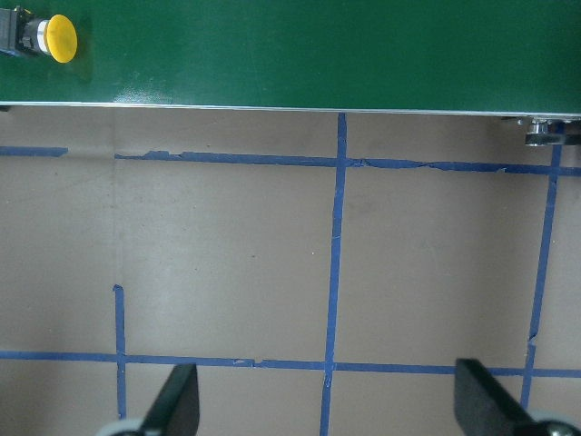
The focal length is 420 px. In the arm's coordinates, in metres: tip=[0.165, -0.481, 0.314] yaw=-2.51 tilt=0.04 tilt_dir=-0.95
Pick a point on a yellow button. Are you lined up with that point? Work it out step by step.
Yellow button: at (61, 34)
Going straight down, the gripper lands at: (303, 247)
Offset right in the image ~ -0.210 m
Offset up in the image ~ 0.208 m
Image right, in the arm's axes = (cos(yaw), sin(yaw)) = (cos(-2.51), sin(-2.51)) = (-0.807, -0.590)
Image up, in the arm's axes = (-sin(yaw), cos(yaw)) = (0.590, -0.807)
Move = offset right * image right + offset up * image up = -0.210 * (-0.807, -0.590) + 0.208 * (0.590, -0.807) = (0.292, -0.044) m
Goal = tip + move = (0.165, -0.481) + (0.292, -0.044) = (0.457, -0.525) m
Length of the move = sqrt(0.292**2 + (-0.044)**2) = 0.295 m
Lined up (within 0.02 m)? 0.295 >= 0.02, so no
